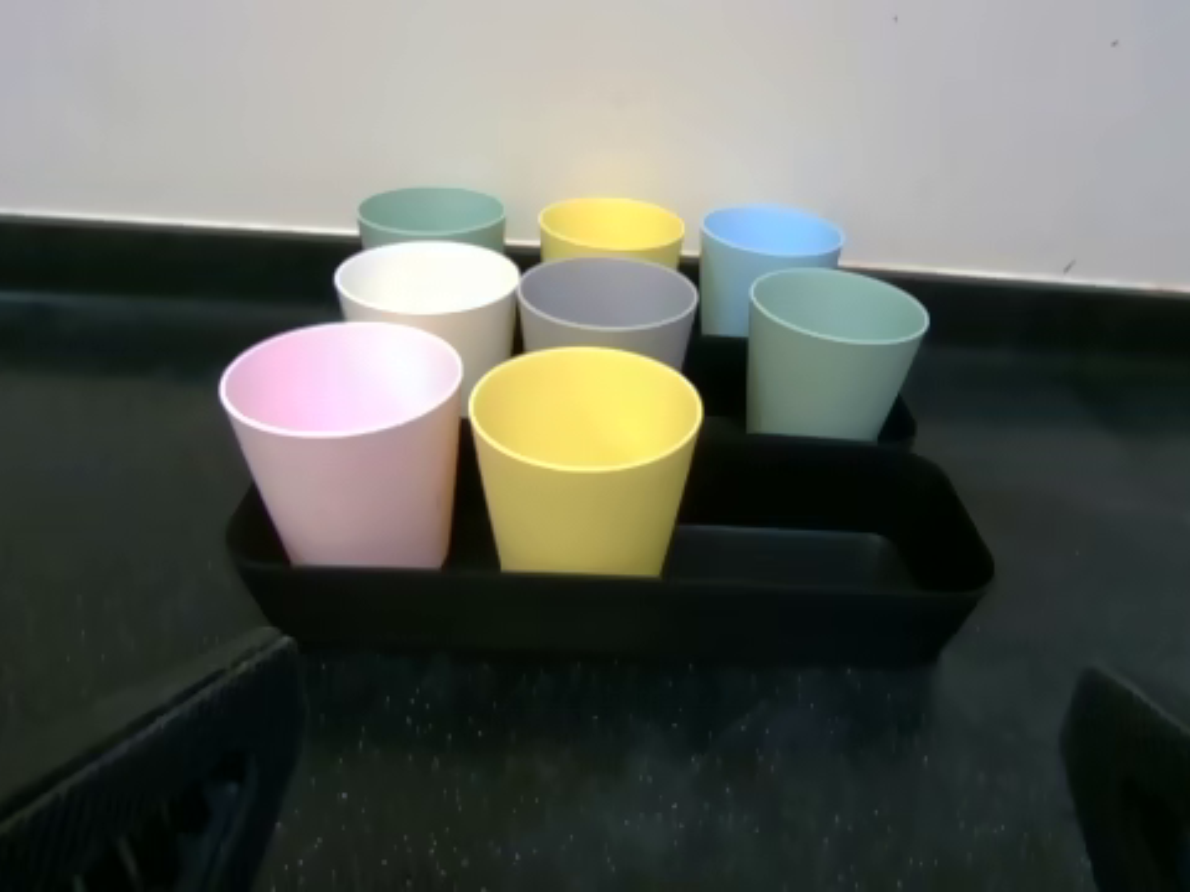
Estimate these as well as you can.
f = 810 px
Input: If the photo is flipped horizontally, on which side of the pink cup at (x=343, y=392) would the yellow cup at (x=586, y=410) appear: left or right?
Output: left
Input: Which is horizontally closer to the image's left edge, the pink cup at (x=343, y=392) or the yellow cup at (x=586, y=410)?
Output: the pink cup
